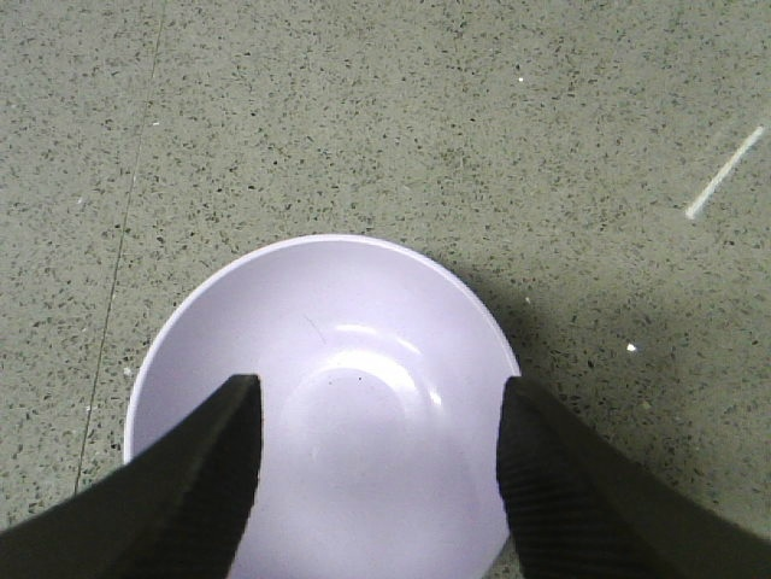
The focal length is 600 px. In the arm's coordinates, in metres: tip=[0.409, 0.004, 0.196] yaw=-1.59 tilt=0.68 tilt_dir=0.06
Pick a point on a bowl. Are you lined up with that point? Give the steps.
Bowl: at (383, 364)
Where the gripper would land if lowered vertically: (396, 439)
Offset right in the picture ~ -0.005 m
Offset up in the picture ~ 0.029 m
Picture right, in the arm's axes = (cos(yaw), sin(yaw)) = (cos(-1.59), sin(-1.59)) = (-0.019, -1.000)
Picture up, in the arm's axes = (-sin(yaw), cos(yaw)) = (1.000, -0.019)
Move = offset right * picture right + offset up * picture up = -0.005 * (-0.019, -1.000) + 0.029 * (1.000, -0.019) = (0.029, 0.004) m
Target = tip + move = (0.409, 0.004) + (0.029, 0.004) = (0.438, 0.008) m
Distance to move = sqrt(0.029**2 + 0.004**2) = 0.029 m
Lined up (within 0.02 m)? 0.029 >= 0.02, so no
